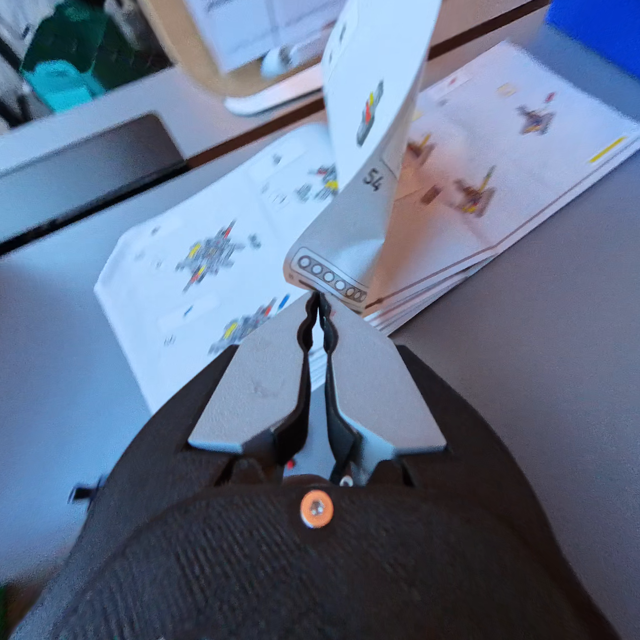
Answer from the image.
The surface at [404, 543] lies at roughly 4.6 centimetres from the camera.
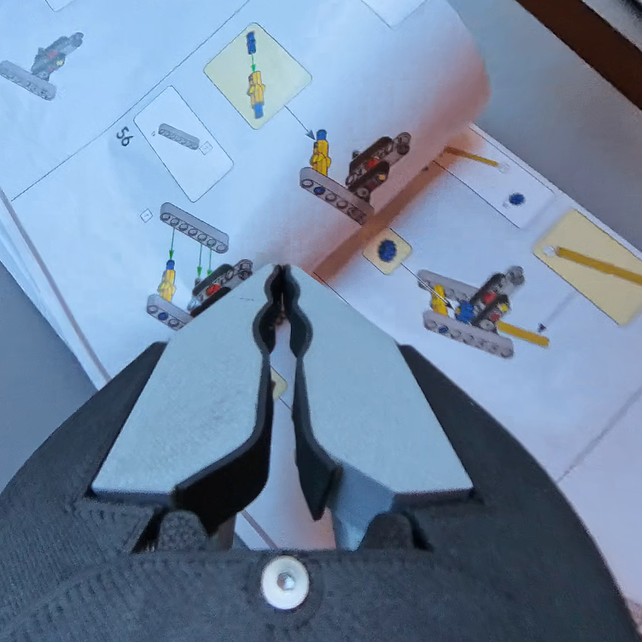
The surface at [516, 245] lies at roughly 17.3 centimetres from the camera.
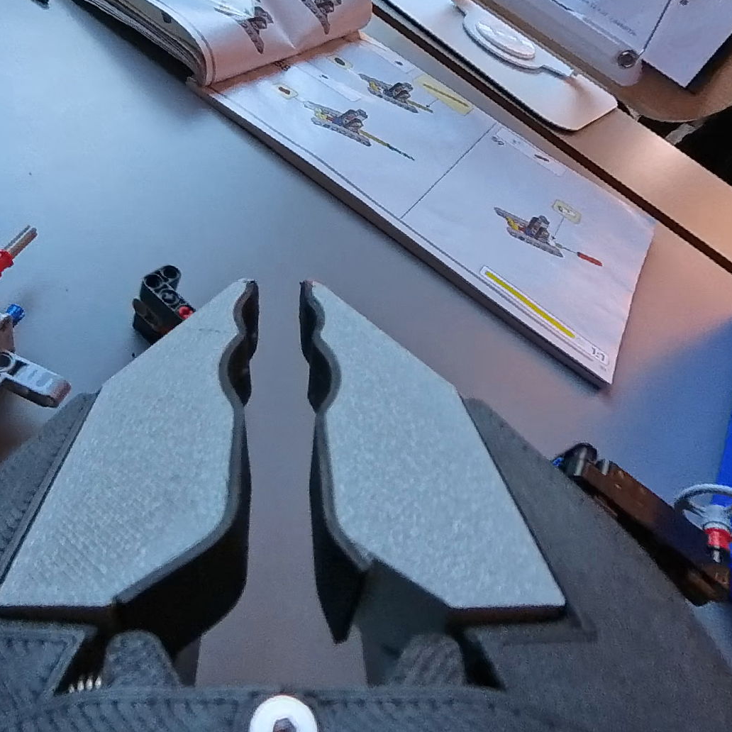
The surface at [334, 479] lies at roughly 8.1 centimetres from the camera.
